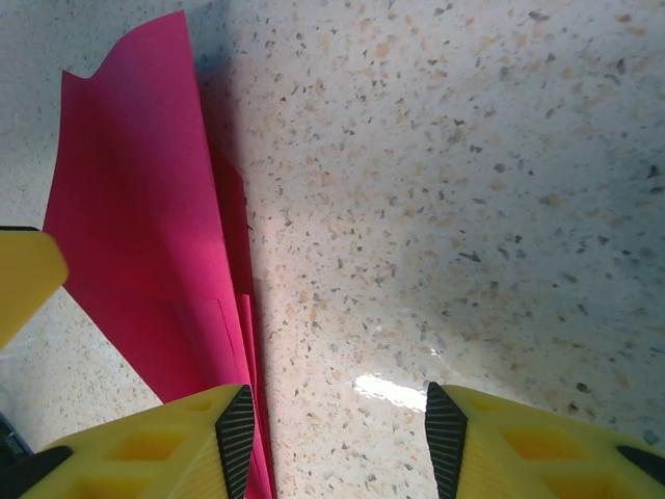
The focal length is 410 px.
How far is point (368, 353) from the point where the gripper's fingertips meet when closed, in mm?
35

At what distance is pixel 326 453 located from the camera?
14.1 cm

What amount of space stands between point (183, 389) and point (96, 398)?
0.133 metres

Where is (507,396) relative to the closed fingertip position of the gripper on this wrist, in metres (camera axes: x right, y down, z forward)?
(0.042, 0.001, 0.007)

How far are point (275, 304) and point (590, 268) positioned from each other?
0.331 ft

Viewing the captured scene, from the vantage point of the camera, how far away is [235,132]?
158 mm

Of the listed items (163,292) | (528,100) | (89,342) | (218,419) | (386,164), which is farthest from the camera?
(89,342)

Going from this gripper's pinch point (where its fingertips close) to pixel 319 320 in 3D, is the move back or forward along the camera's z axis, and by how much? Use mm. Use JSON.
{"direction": "forward", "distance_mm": 45}

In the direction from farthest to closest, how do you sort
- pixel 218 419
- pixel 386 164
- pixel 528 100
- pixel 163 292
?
pixel 163 292, pixel 386 164, pixel 528 100, pixel 218 419

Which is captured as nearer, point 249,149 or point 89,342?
point 249,149

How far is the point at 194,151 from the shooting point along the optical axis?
0.149 metres

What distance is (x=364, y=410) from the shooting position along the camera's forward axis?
0.422ft

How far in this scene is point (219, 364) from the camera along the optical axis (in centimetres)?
16.8

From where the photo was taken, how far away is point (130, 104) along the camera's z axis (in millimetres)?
163

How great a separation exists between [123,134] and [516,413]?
0.176m

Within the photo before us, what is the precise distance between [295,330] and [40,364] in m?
0.313

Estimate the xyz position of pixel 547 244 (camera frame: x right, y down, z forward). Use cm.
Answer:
(4.9, -0.2, 9.2)

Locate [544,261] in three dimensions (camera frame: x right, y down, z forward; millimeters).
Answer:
(48, 2, 93)

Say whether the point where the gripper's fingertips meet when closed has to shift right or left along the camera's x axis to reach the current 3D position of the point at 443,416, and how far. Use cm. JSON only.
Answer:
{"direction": "right", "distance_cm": 2.1}

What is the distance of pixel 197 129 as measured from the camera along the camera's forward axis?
0.477 feet

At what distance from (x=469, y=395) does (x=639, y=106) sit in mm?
67

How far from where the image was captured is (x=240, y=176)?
6.20 inches

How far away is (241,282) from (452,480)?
106 mm

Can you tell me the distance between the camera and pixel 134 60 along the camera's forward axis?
0.154m

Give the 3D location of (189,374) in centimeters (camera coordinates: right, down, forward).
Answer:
(-6.4, 5.3, 17.9)

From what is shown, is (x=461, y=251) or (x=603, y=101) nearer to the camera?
(x=603, y=101)

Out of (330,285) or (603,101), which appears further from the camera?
(330,285)
